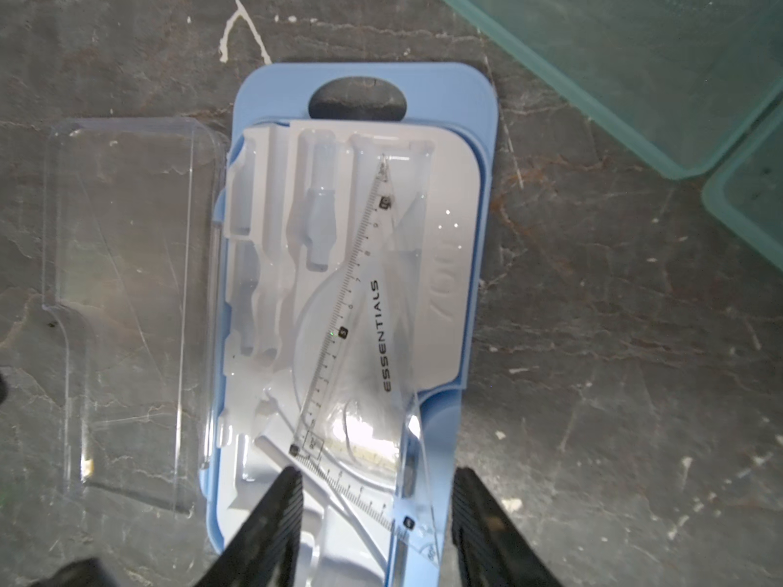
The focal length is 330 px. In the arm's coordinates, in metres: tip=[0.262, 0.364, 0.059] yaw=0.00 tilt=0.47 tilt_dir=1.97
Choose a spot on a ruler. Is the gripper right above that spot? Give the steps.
Ruler: at (384, 498)
Going straight down, the gripper lands at: (398, 436)
Error right in the image: about -0.005 m
Error up in the image: about -0.024 m
Image right, in the arm's axes = (cos(yaw), sin(yaw)) = (cos(0.00), sin(0.00)) = (1.000, 0.000)
Image up, in the arm's axes = (-sin(yaw), cos(yaw)) = (0.000, 1.000)
Move = error right * image right + error up * image up = -0.005 * (1.000, 0.000) + (-0.024) * (0.000, 1.000) = (-0.005, -0.024) m
Goal = tip + move = (0.262, 0.364) + (-0.005, -0.024) = (0.257, 0.340) m
Distance to move = sqrt((-0.005)^2 + (-0.024)^2) = 0.025 m
Lined up (within 0.02 m)? 0.025 >= 0.02, so no
